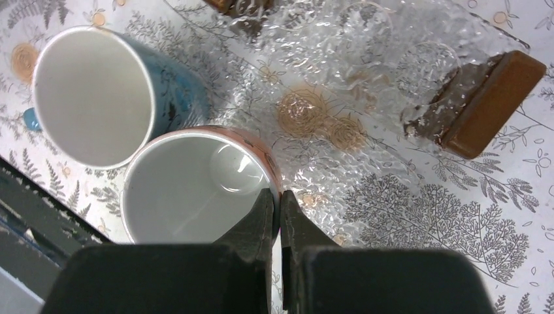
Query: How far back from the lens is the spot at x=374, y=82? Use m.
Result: roughly 0.233 meters
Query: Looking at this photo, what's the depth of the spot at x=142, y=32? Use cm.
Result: roughly 26.3 centimeters
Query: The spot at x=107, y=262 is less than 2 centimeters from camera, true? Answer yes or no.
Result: no
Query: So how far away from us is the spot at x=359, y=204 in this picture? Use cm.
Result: roughly 25.4 centimeters
